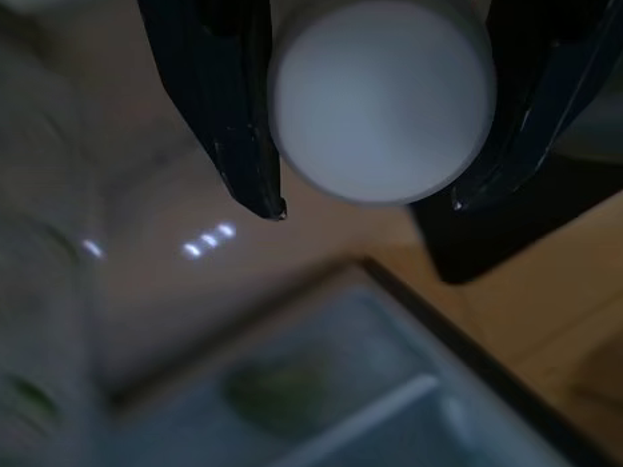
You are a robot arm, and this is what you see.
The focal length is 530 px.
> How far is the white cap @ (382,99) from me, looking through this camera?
77 mm
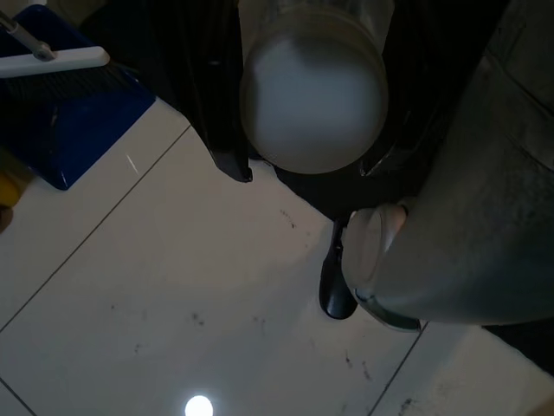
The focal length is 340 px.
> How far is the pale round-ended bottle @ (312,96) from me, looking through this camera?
74 mm
